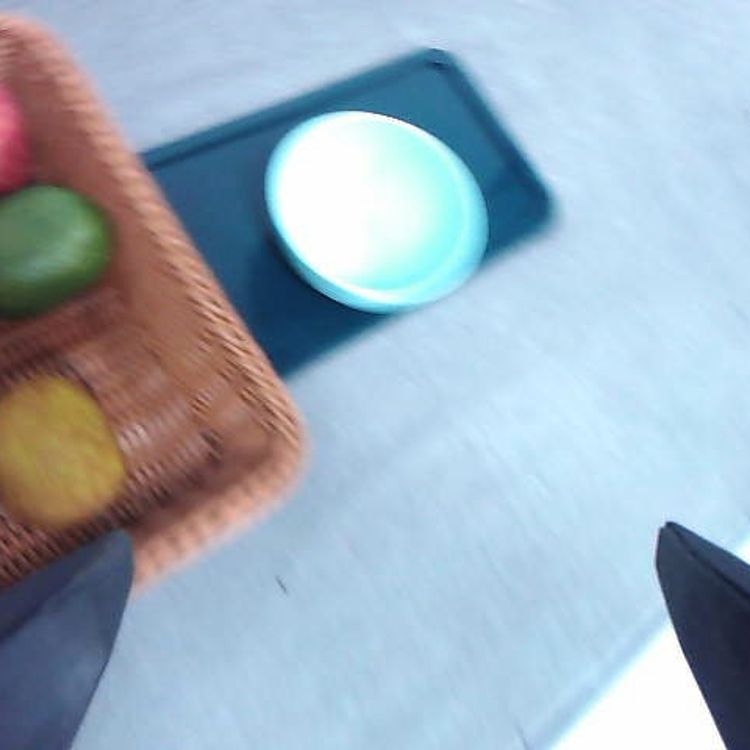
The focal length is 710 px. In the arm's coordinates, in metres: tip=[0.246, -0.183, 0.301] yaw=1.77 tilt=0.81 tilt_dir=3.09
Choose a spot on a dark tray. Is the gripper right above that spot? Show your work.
Dark tray: pixel (210, 172)
Where the gripper would land: (268, 643)
Error right in the image ≈ -0.058 m
Error up in the image ≈ 0.275 m
Image right, in the arm's axes = (cos(yaw), sin(yaw)) = (cos(1.77), sin(1.77)) = (-0.198, 0.980)
Image up, in the arm's axes = (-sin(yaw), cos(yaw)) = (-0.980, -0.198)
Move = error right × image right + error up × image up = -0.058 × (-0.198, 0.980) + 0.275 × (-0.980, -0.198) = (-0.258, -0.111) m
New position = tip + move = (0.246, -0.183) + (-0.258, -0.111) = (-0.012, -0.294) m
Length of the move = √((-0.258)² + (-0.111)²) = 0.281 m
Lined up (within 0.02 m)? 0.281 ≥ 0.02, so no
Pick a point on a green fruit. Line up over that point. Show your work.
Green fruit: pixel (33, 249)
Where the gripper would land: (268, 643)
Error right in the image ≈ -0.129 m
Error up in the image ≈ 0.171 m
Image right, in the arm's axes = (cos(yaw), sin(yaw)) = (cos(1.77), sin(1.77)) = (-0.198, 0.980)
Image up, in the arm's axes = (-sin(yaw), cos(yaw)) = (-0.980, -0.198)
Move = error right × image right + error up × image up = -0.129 × (-0.198, 0.980) + 0.171 × (-0.980, -0.198) = (-0.142, -0.160) m
New position = tip + move = (0.246, -0.183) + (-0.142, -0.160) = (0.104, -0.343) m
Length of the move = √((-0.142)² + (-0.160)²) = 0.214 m
Lined up already (within 0.02 m)? 0.214 ≥ 0.02, so no
